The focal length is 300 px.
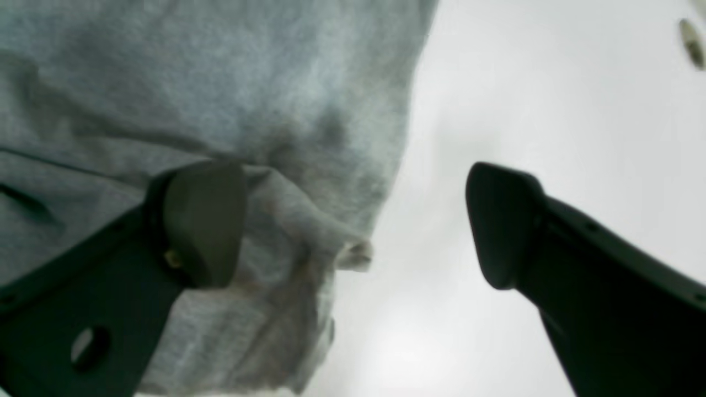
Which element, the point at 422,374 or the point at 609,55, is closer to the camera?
the point at 422,374

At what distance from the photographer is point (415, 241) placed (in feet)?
0.711

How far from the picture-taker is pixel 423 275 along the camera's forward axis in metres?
0.217

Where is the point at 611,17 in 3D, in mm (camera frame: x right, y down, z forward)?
(253, -178, 291)

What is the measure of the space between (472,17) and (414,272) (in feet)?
0.709

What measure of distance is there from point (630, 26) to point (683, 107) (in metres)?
0.100

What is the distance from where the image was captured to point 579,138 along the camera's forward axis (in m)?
0.269

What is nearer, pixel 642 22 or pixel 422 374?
pixel 422 374

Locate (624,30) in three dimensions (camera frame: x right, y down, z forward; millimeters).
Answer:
(268, -167, 294)

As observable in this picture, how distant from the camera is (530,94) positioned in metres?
0.260

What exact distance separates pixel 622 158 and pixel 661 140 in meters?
0.056

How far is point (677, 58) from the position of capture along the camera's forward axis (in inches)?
12.12

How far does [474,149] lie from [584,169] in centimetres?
11.4

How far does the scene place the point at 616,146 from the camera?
0.278 meters

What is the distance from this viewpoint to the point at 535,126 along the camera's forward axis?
0.258 meters

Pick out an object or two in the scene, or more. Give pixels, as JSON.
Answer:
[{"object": "T-shirt", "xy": [220, 83]}]

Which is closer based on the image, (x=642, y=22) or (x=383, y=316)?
(x=383, y=316)

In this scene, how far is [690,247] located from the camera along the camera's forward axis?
0.287 meters
